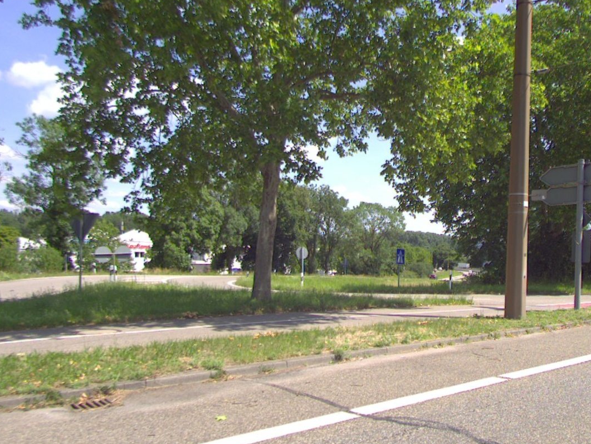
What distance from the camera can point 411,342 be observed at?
9287mm

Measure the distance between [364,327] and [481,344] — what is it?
2.20m

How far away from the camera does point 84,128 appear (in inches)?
586

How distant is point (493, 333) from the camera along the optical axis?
10.7 metres

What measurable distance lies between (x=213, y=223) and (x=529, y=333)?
6004cm

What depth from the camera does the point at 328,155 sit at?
20752 millimetres

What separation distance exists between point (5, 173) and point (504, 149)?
41032 millimetres

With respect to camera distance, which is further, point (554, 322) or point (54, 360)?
point (554, 322)

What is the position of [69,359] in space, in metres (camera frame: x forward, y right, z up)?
(7.32, -2.89, -1.71)

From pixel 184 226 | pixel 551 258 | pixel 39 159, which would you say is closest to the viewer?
pixel 39 159

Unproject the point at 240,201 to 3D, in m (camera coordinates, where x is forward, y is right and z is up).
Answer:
(21.39, -2.03, 0.75)

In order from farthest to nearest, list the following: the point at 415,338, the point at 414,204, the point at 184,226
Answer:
the point at 184,226 → the point at 414,204 → the point at 415,338

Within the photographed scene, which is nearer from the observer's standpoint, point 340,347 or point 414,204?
point 340,347

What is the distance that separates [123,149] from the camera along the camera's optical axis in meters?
17.8

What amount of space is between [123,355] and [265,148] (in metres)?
5.64

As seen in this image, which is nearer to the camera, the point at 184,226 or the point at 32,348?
the point at 32,348

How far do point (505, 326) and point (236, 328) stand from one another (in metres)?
5.60

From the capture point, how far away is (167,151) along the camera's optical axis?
61.2 feet

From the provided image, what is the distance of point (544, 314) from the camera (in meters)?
13.5

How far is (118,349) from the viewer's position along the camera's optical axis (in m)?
7.96

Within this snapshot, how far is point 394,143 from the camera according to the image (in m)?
12.5

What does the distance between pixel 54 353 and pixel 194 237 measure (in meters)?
60.7

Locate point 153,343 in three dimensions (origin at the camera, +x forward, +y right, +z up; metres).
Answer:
(8.32, -2.08, -1.75)
